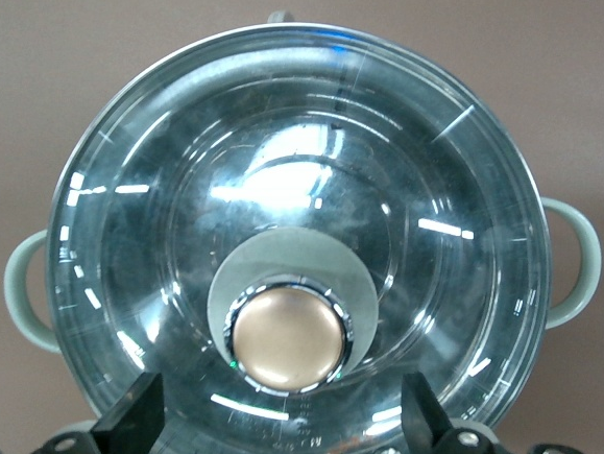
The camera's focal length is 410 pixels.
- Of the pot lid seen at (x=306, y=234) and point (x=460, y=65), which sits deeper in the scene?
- From the camera's viewpoint, the farther of the pot lid seen at (x=306, y=234) and point (x=460, y=65) is point (x=460, y=65).
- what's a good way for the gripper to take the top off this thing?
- grip the round knob in the middle and lift straight up so the glass doesn't knock against anything.
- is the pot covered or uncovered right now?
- it's covered, with a glass lid sitting on top.
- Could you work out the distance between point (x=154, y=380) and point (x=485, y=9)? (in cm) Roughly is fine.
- The actual distance between point (x=154, y=380) and point (x=485, y=9) is close to 33 cm.
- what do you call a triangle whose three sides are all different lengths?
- a scalene triangle
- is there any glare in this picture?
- yes, lots of bright reflections on the glass
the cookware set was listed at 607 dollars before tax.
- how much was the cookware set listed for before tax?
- 607 dollars
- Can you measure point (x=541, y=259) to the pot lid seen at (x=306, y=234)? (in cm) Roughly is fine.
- The distance from point (x=541, y=259) to the pot lid seen at (x=306, y=234) is 12 cm.
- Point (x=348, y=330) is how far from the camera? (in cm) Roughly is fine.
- From the look of it, point (x=348, y=330) is 14 cm from the camera.
